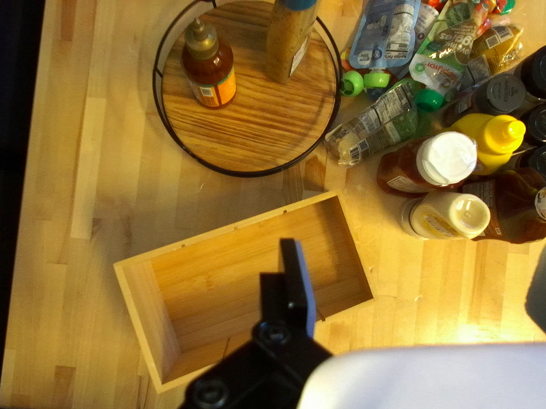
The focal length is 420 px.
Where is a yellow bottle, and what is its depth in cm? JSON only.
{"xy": [497, 131], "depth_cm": 43.1}
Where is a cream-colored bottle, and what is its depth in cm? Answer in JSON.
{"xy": [448, 216], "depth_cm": 43.6}
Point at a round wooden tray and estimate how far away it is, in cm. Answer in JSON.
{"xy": [250, 138], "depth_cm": 55.1}
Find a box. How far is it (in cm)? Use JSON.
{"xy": [191, 281], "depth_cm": 56.2}
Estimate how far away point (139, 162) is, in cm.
57.8
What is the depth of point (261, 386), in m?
0.10
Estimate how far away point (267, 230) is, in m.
0.56
